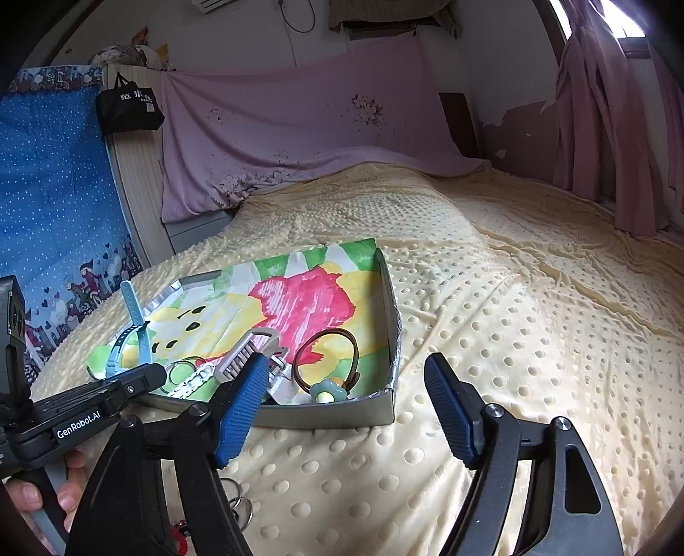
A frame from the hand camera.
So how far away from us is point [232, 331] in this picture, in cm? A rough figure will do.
28 centimetres
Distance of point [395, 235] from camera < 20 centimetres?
nope
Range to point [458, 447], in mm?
66 millimetres
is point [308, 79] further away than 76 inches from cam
nope
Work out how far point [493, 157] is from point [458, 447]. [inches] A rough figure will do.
64 inches
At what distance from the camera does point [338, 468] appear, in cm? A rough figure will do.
12 centimetres
